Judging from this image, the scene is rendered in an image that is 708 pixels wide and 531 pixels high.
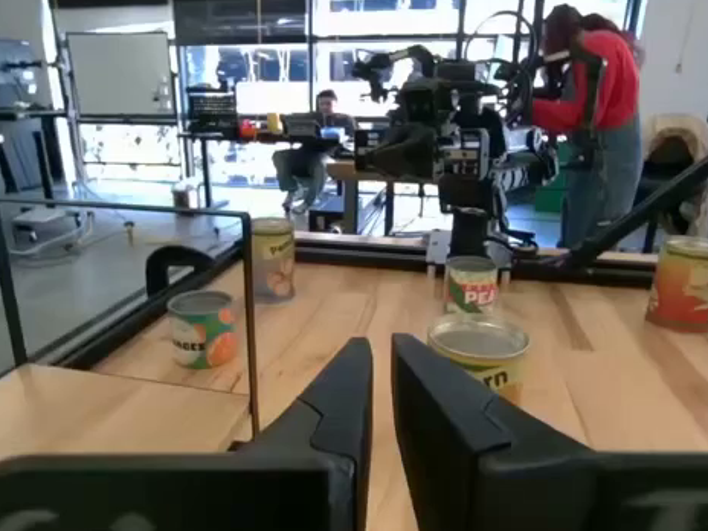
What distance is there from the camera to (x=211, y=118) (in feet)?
13.270

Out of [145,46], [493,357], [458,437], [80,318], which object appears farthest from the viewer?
[145,46]

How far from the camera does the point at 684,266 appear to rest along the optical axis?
0.553m

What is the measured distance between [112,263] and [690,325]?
3417mm

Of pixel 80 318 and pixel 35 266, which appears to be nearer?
pixel 80 318

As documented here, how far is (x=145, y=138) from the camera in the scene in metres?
4.271

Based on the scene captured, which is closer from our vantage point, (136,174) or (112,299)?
(112,299)

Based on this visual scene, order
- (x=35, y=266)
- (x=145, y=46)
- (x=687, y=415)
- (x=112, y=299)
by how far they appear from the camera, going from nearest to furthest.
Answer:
(x=687, y=415)
(x=112, y=299)
(x=35, y=266)
(x=145, y=46)

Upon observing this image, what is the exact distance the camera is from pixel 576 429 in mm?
400

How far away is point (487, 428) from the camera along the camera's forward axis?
6.5cm

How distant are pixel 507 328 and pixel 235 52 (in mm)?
4279

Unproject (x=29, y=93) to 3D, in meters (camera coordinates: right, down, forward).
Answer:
(-2.625, -1.390, 3.867)

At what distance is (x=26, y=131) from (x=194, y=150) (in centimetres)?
128.1

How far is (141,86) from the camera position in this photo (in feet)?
13.647

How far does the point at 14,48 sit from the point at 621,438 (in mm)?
4891

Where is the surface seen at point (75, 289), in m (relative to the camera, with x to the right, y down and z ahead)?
(-1.667, 0.142, 2.871)

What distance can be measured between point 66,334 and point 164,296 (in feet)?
6.840

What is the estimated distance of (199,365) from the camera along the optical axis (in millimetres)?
473

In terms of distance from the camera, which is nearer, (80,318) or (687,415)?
(687,415)

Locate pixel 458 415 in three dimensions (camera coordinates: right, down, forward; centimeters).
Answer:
(1.4, 2.1, 6.8)

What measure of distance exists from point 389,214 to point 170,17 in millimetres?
2738

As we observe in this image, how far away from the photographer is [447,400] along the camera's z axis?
0.241 ft

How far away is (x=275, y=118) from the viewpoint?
3840mm
